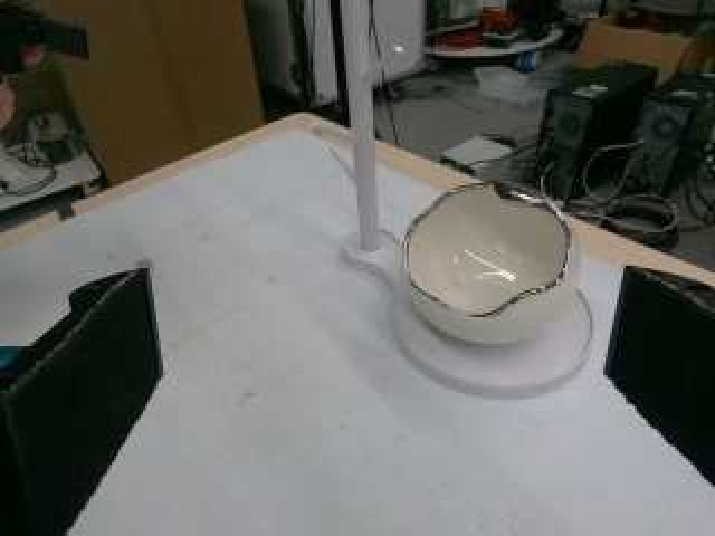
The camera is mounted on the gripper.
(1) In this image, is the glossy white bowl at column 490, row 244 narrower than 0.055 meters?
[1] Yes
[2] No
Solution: 2
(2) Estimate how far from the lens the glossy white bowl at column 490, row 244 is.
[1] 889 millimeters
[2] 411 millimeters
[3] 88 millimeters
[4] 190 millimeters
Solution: 2
